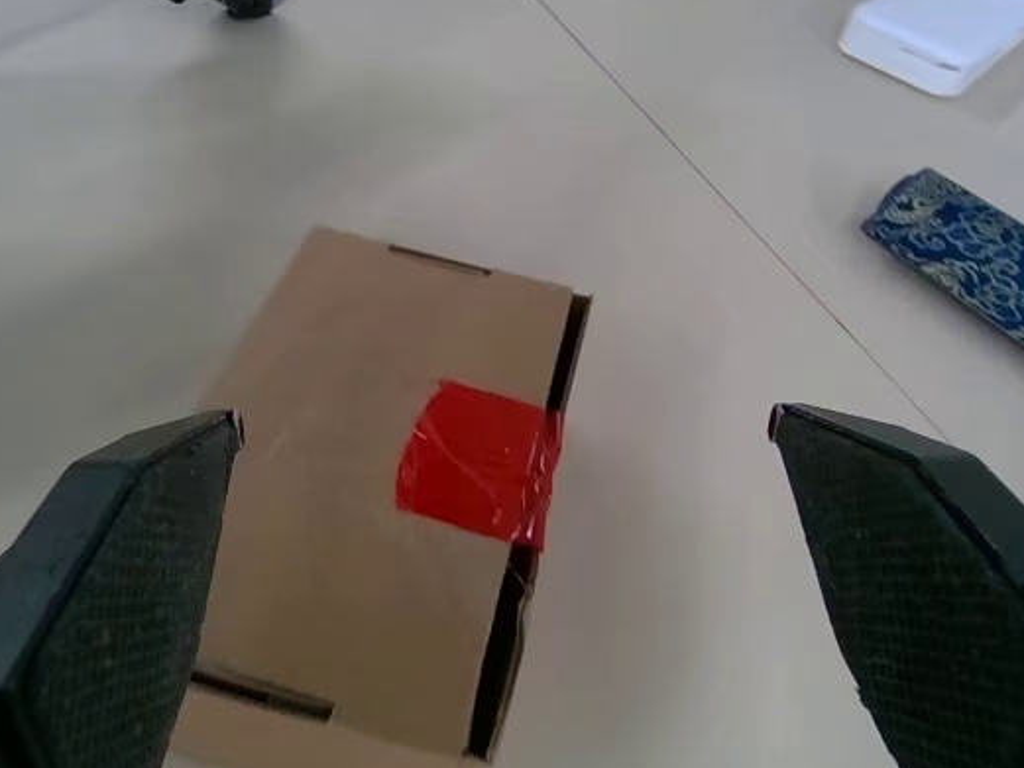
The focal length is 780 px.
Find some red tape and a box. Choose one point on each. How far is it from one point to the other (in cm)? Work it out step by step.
Red tape: pixel (478, 462), depth: about 19.7 cm
Box: pixel (399, 378), depth: about 21.5 cm
Difference in the image plane: about 3.0 cm
Depth difference = 21.5 - 19.7 = 1.8 cm
Distance = sqrt(difference in the image plane^2 + depth difference^2) = sqrt(3.0^2 + 1.8^2) = 3.5 cm
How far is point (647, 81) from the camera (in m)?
0.460
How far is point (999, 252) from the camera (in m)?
0.338
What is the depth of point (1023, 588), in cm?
6.0
